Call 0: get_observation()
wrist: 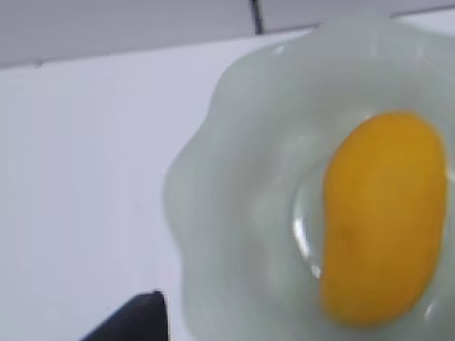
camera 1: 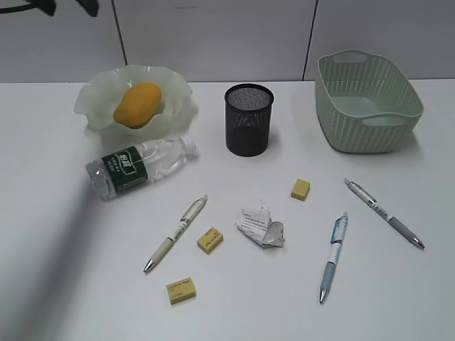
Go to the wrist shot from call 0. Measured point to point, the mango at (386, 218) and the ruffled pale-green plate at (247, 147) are 8.4 centimeters apart.
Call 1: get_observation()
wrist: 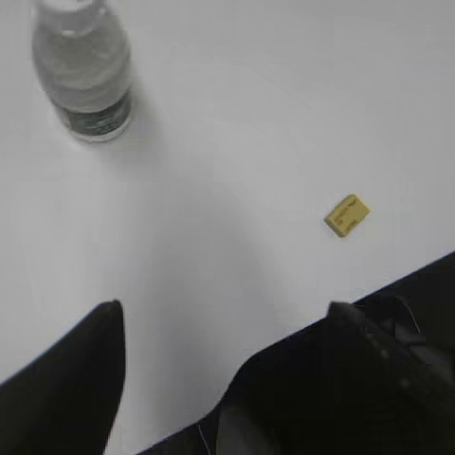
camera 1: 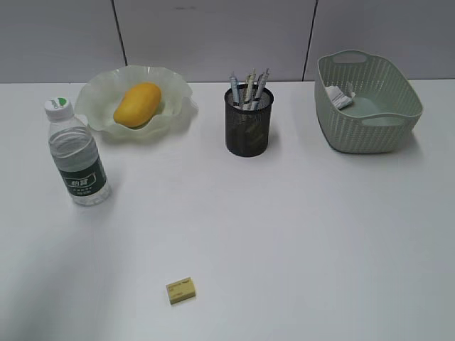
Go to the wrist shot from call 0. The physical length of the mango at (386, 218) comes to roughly 11.1 centimeters.
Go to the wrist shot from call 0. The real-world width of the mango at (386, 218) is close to 6.1 centimeters.
